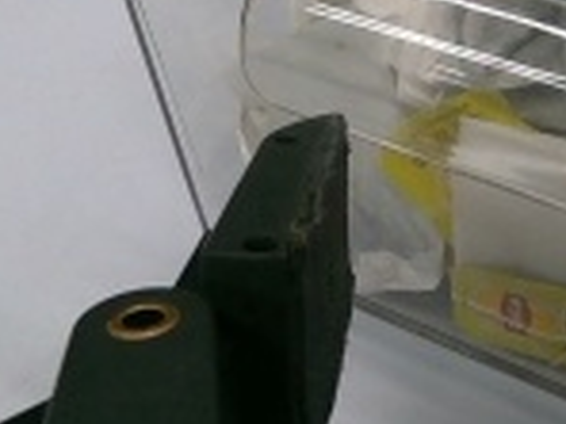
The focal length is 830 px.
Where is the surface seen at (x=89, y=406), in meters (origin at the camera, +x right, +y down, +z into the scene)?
(-0.013, 0.013, 0.062)

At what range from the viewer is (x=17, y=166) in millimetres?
249

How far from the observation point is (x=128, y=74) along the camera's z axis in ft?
0.883

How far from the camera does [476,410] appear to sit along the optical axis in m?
0.177

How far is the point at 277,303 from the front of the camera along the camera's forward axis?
0.072m

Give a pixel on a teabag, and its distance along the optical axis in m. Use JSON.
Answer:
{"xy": [541, 246], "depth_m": 0.129}

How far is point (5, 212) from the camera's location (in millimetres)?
238

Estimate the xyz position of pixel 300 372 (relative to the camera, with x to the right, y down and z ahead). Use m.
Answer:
(0.002, 0.014, 0.074)

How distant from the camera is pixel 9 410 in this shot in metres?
0.197

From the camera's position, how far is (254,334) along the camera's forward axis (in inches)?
2.90

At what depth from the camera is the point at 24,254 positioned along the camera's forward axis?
0.227 metres

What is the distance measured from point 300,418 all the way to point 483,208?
2.63 inches
